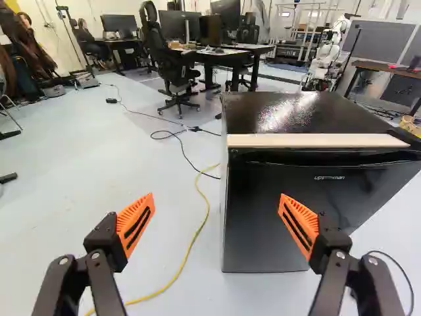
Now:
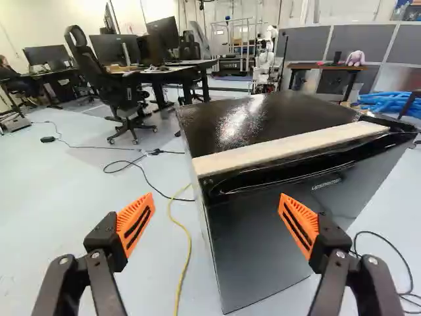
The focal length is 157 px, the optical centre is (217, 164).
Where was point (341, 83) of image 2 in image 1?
[411, 93]
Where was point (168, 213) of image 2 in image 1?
[195, 183]
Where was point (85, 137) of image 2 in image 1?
[140, 104]
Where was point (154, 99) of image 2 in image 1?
[203, 78]
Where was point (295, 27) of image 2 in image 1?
[372, 20]
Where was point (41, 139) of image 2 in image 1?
[106, 100]
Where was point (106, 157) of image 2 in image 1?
[154, 125]
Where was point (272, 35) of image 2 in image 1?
[342, 26]
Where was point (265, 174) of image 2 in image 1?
[280, 157]
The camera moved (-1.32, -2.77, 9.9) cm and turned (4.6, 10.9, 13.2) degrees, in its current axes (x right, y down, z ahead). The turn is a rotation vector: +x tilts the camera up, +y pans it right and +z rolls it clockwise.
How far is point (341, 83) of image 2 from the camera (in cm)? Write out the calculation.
Same point in image 1: (411, 93)
Lens distortion: too large to triangulate
Depth by eye ≈ 265.9 cm
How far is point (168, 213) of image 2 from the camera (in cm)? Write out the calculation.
Same point in image 1: (195, 183)
Lens distortion: small
Without the rotation = (195, 183) rotated by (-4.6, -10.9, -13.2) degrees = (170, 205)
Disparity in y = 205 - 213 = -8 px, too small to triangulate
Depth by eye ≈ 115.0 cm
